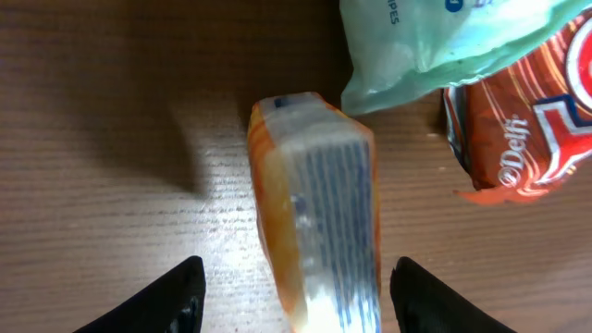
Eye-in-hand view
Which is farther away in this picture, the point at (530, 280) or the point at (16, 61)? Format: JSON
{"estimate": "point at (530, 280)"}
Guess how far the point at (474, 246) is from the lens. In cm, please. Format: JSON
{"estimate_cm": 16.0}
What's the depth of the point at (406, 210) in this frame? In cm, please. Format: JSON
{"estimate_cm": 14.0}
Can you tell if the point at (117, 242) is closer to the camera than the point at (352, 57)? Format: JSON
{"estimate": false}
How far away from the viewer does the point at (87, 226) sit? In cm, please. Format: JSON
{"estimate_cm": 11.0}
